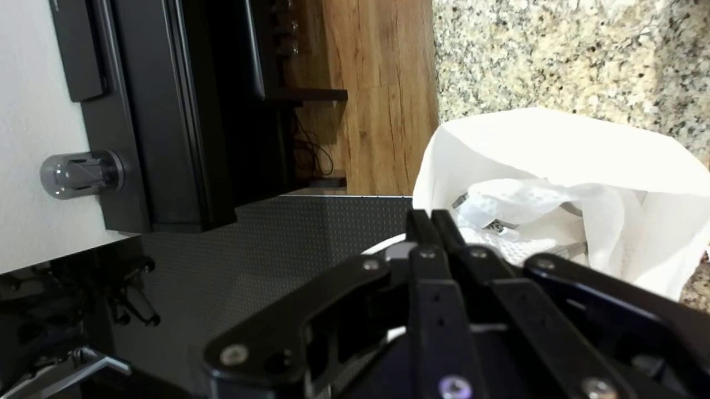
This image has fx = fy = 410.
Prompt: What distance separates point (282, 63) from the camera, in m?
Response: ~1.74 m.

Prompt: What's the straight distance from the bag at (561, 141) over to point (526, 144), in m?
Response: ~0.02 m.

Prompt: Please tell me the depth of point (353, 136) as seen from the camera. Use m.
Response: ~1.67 m.

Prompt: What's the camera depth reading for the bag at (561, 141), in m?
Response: ~0.24 m.

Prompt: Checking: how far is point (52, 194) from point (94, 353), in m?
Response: ~2.81 m.

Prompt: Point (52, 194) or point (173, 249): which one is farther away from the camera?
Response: Point (173, 249).

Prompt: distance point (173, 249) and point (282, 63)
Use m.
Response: ~1.41 m.

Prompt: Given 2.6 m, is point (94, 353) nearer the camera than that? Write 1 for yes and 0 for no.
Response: 0

